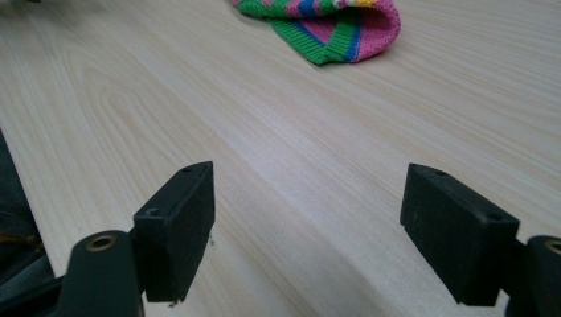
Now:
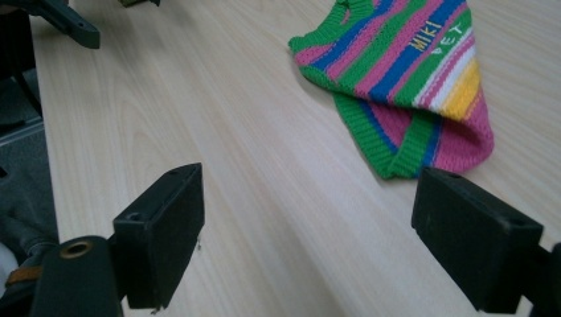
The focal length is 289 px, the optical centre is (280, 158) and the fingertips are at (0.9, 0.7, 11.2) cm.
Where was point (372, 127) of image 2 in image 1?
[305, 36]
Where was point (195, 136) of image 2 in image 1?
[146, 64]
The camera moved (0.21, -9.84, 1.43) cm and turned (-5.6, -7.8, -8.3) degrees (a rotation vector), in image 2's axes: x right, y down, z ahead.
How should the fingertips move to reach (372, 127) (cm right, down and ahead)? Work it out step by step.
Match in image 1: (305, 36)
Lens distortion: small
Corrected for the turn = (305, 36) rotated by (5.6, 7.8, 8.3) degrees = (368, 6)
Disparity in y = 6 − 127 = -121 px
Pixels from centre = 6 − 158 = -152 px
Depth = (focal length × move down − pixels from centre × move ahead) / disparity = (289 × (-9.84) − (-152) × 1.43) / (-121) = (-2843.76 − (-217.36)) / (-121) = -2626.4 / (-121) = 21.7 cm
Right of the camera = (x − centre x) × depth / focal length = (372 − 280) × 21.7 / 289 = 6.9 cm
Down from the camera = (y − centre y) × depth / focal length = (127 − 158) × 21.7 / 289 = -2.3 cm
From the fingertips = (right, down, depth) − fingertips = (6.9, -2.3, 21.7) − (0.9, 0.7, 11.2) = (6.0, -3.0, 10.5) cm
Between the fingers? no
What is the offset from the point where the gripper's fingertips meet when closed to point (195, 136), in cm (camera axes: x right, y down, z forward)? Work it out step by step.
Match in image 1: (146, 64)
Lens distortion: small
Corrected for the turn = (146, 64) rotated by (5.6, 7.8, 8.3) degrees = (203, 22)
Disparity in y = 22 − 136 = -114 px
Pixels from centre = 22 − 158 = -136 px
Depth = (focal length × move down − pixels from centre × move ahead) / disparity = (289 × (-9.84) − (-136) × 1.43) / (-114) = (-2843.76 − (-194.48)) / (-114) = -2649.28 / (-114) = 23.2 cm
Right of the camera = (x − centre x) × depth / focal length = (195 − 280) × 23.2 / 289 = -6.8 cm
Down from the camera = (y − centre y) × depth / focal length = (136 − 158) × 23.2 / 289 = -1.8 cm
From the fingertips = (right, down, depth) − fingertips = (-6.8, -1.8, 23.2) − (0.9, 0.7, 11.2) = (-7.7, -2.5, 12.0) cm
Between the fingers? no
